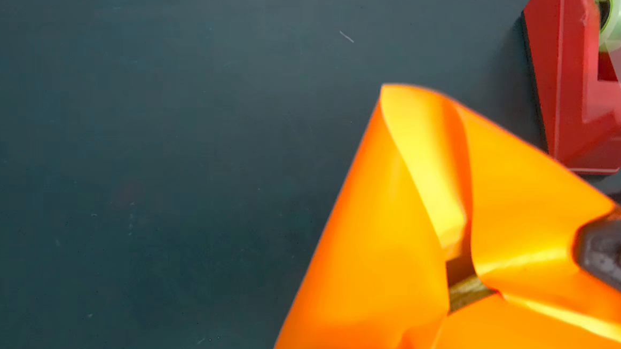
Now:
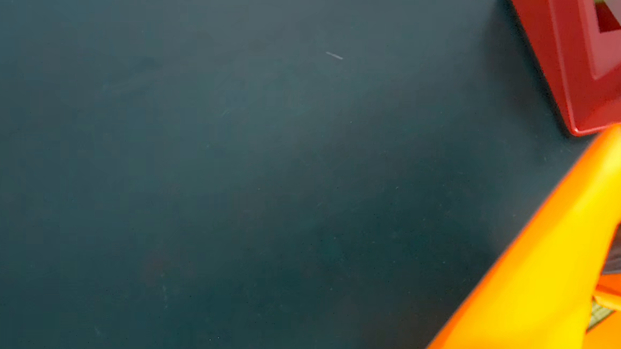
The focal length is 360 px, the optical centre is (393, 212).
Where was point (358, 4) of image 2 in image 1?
out of view
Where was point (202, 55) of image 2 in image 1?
[218, 4]
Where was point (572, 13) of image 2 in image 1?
[577, 56]
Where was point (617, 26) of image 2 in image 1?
[614, 78]
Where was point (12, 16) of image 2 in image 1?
out of view
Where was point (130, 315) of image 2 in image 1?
[92, 233]
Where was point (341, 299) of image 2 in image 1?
[300, 268]
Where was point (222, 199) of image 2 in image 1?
[207, 146]
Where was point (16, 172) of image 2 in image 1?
[9, 69]
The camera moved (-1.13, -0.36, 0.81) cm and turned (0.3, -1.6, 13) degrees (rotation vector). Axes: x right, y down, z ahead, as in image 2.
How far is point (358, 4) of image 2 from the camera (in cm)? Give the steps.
Same point in image 1: out of view, so can't triangulate
Depth by eye: about 29.6 cm
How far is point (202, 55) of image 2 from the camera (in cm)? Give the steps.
Same point in image 1: (218, 4)
Lens distortion: small, but non-square pixels can throw off triangulation
Depth by eye: about 26.7 cm
